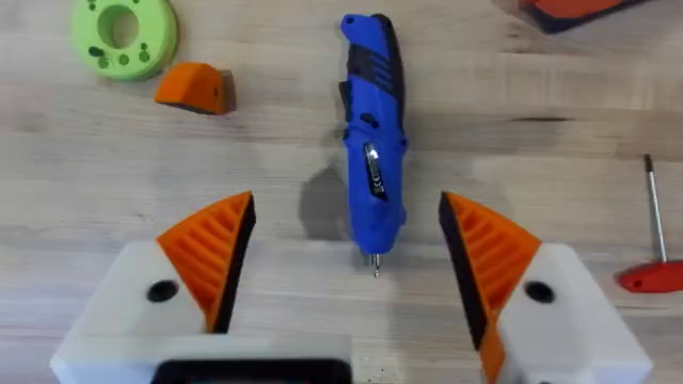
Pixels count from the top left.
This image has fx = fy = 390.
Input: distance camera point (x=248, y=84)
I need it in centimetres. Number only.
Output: 36.1
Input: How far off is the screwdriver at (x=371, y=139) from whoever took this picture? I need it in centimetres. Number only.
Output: 32.0
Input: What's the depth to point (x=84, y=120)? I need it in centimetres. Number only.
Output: 36.9
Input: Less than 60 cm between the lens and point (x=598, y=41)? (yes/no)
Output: Yes.
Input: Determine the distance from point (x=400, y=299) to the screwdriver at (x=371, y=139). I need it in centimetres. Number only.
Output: 16.0
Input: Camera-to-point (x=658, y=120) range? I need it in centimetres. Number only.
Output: 35.0
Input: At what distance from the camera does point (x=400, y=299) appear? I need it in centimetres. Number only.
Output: 37.5
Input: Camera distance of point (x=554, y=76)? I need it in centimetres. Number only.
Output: 35.0
